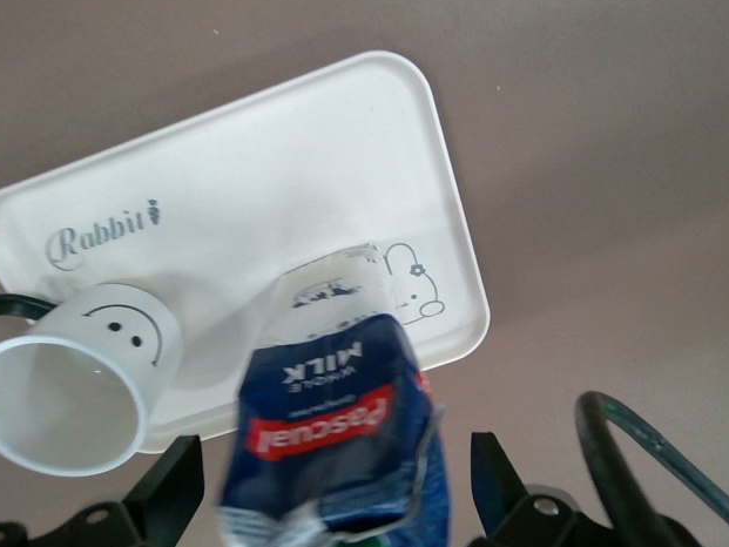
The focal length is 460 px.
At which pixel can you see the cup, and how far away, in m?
[71,391], 0.285 m

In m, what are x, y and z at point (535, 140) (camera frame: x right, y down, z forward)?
(0.112, -0.087, 0.296)

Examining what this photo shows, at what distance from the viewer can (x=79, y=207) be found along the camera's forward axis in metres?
0.288

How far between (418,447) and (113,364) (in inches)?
7.02

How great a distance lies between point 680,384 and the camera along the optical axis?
374 millimetres

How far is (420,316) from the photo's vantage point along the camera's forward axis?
33.2cm

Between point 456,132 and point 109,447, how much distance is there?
0.931 ft

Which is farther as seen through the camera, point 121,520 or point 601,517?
point 601,517

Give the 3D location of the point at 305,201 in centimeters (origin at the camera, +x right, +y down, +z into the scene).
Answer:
(-3.8, -4.7, 29.7)

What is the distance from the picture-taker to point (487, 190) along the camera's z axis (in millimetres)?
306

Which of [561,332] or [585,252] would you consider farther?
[561,332]

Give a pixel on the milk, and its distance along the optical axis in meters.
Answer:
(329, 427), 0.145 meters

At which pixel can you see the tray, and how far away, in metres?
(282, 168), 0.288 metres

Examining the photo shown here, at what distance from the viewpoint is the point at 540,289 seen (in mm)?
335

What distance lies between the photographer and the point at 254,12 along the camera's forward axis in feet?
0.856

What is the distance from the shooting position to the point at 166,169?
28.4 cm

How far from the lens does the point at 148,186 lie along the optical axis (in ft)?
0.942

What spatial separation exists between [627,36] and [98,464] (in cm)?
40.3

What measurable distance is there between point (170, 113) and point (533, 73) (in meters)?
0.225

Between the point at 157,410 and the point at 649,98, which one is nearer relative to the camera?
the point at 649,98
